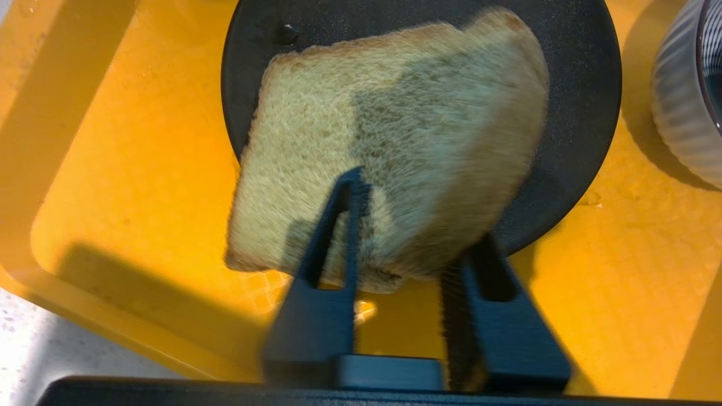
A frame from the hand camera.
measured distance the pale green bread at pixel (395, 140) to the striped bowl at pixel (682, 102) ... 0.137 m
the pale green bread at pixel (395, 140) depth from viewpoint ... 0.107 m
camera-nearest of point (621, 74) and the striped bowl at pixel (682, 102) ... The striped bowl at pixel (682, 102)
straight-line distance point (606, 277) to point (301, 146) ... 0.179 m
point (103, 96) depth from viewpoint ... 0.204 m
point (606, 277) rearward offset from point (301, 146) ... 0.073 m
